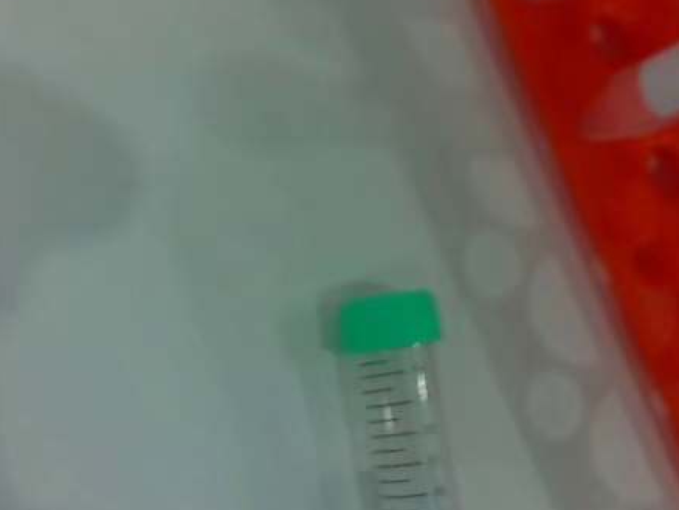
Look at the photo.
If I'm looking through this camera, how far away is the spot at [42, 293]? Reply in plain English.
The depth of the spot at [42, 293] is 18.1 cm.
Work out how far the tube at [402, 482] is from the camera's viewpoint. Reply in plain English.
The tube at [402, 482] is at a depth of 19.2 cm.
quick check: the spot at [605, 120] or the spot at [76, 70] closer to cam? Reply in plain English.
Checking the spot at [605, 120] against the spot at [76, 70], the one with less depth is the spot at [76, 70].
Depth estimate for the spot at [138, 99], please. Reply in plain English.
The camera is separated from the spot at [138, 99] by 19.7 cm.
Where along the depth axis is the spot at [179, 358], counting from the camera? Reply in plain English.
The camera depth at the spot at [179, 358] is 19.0 cm.
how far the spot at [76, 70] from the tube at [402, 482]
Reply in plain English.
The real-world distance between the spot at [76, 70] and the tube at [402, 482] is approximately 10.7 cm.
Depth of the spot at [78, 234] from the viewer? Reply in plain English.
The spot at [78, 234] has a depth from the camera of 18.6 cm.
